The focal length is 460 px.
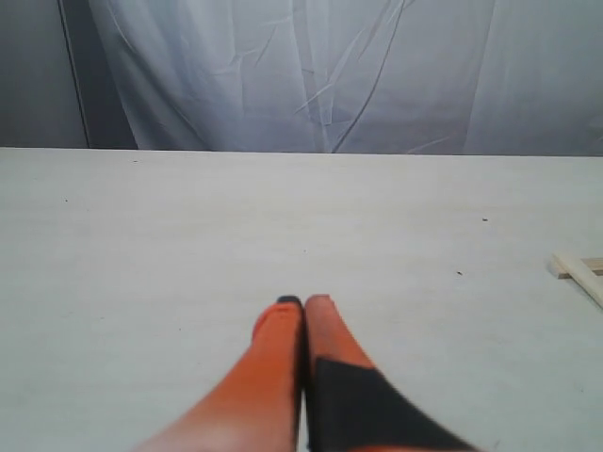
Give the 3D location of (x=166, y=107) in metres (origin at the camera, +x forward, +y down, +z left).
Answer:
(0.890, -0.186, 0.255)

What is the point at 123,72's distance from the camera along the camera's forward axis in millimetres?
872

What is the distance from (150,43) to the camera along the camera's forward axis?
0.804 metres

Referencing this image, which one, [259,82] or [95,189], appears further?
[259,82]

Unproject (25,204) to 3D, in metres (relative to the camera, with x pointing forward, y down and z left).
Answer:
(0.538, 0.000, 0.314)

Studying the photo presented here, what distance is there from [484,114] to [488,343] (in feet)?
1.811

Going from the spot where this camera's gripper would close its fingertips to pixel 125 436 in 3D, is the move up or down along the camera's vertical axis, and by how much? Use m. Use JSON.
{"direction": "down", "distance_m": 0.114}

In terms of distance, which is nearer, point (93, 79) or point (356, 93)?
point (356, 93)

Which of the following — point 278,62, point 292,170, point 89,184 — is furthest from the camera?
point 278,62

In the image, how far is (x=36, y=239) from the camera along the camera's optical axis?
478mm

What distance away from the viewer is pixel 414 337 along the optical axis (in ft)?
1.249

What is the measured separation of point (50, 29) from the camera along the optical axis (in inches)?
35.13

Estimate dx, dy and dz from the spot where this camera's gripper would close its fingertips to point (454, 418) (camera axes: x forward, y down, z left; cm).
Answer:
(19.8, 11.3, -10.3)

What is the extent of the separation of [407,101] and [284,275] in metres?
0.484

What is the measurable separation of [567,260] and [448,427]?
257mm

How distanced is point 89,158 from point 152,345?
1.265 ft

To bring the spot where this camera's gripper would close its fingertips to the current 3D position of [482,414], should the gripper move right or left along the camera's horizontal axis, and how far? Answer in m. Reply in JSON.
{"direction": "right", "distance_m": 0.124}

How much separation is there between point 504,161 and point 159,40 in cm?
59.8

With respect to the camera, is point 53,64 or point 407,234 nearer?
point 407,234

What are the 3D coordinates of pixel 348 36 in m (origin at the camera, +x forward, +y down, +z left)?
(0.748, -0.271, -0.078)

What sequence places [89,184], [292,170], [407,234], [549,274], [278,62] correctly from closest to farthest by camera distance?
[549,274] < [407,234] < [89,184] < [292,170] < [278,62]

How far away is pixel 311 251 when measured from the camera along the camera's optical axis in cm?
48.0

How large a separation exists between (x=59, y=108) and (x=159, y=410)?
2.672 feet

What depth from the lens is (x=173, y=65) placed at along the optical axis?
0.813 meters

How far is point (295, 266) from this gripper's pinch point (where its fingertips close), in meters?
0.338

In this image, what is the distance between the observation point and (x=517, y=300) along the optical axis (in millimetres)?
428

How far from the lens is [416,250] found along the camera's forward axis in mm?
493
